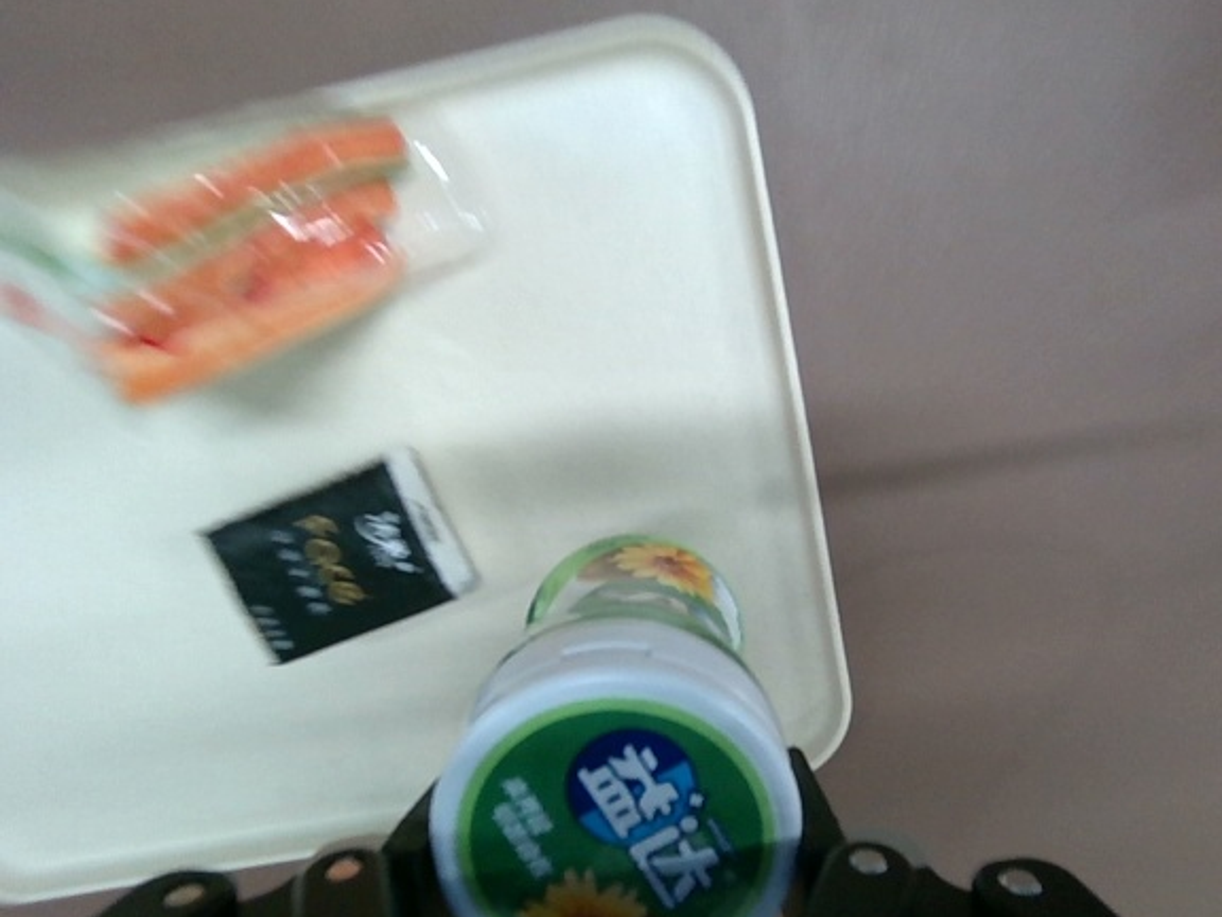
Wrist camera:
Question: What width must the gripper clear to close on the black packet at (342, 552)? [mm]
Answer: 74

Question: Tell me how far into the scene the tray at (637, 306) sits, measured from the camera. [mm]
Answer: 278

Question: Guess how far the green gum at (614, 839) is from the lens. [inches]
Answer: 4.6

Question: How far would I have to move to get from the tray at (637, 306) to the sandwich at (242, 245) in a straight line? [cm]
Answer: 12.0

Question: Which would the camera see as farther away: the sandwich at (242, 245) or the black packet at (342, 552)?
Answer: black packet

